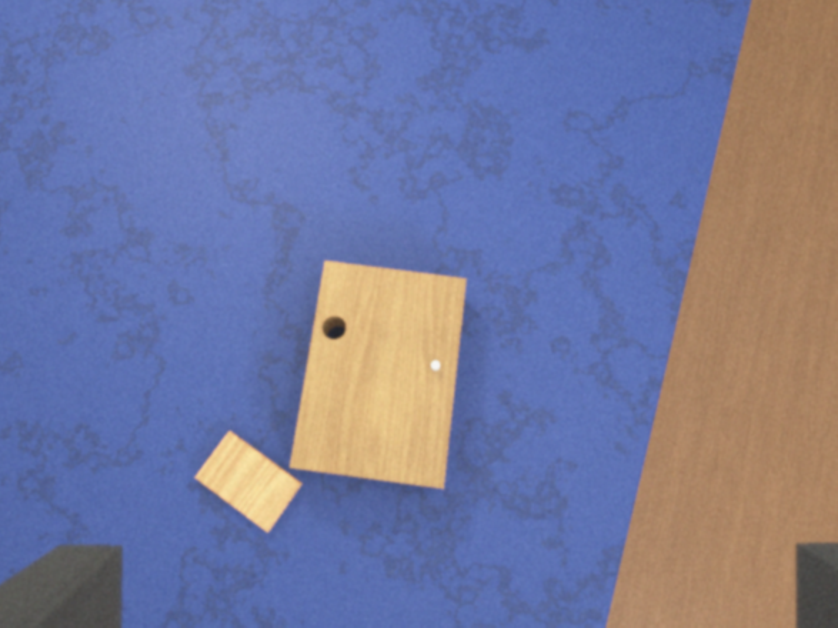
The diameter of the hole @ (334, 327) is 16 mm.
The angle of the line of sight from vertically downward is 13°.
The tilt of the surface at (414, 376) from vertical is 90°.
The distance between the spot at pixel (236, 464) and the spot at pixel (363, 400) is 94 mm.
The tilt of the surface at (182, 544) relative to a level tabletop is 0°.
